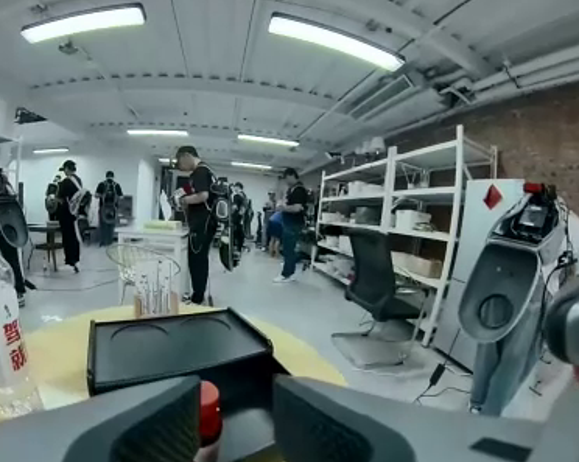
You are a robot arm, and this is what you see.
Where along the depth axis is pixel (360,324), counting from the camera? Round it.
2.4 m or so.
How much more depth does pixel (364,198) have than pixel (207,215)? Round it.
Depth difference is 1.4 m.
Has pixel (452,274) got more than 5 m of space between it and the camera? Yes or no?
No
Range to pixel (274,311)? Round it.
About 2.4 m from the camera.
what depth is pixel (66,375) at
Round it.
Around 0.2 m.
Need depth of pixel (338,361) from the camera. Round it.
Its depth is about 1.6 m.
